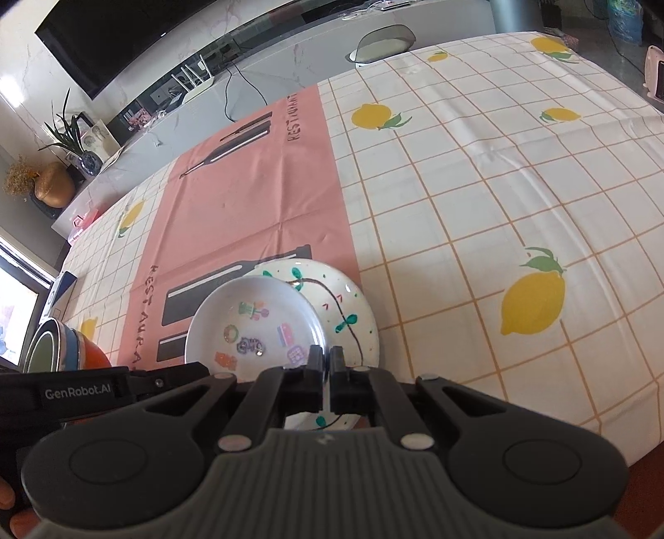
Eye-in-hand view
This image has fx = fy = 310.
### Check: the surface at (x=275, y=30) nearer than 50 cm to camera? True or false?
False

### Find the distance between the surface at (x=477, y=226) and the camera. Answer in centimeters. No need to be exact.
20 cm

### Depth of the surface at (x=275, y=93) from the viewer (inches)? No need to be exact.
50 in

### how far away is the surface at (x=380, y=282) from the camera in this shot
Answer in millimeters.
214 mm

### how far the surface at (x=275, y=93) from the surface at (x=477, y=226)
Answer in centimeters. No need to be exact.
141 cm

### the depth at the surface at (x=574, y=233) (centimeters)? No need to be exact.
17 cm

